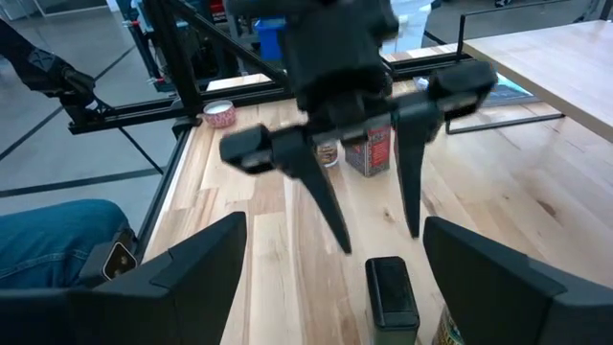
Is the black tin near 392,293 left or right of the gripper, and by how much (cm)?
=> Best guess: 5.1 centimetres right.
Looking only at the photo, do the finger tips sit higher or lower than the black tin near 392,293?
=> The finger tips are higher in the photo.
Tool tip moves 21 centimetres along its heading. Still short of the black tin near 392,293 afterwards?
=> No
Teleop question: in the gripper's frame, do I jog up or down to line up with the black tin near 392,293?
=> Move the gripper down.
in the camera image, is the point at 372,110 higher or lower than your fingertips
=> The point at 372,110 is higher in the camera image.
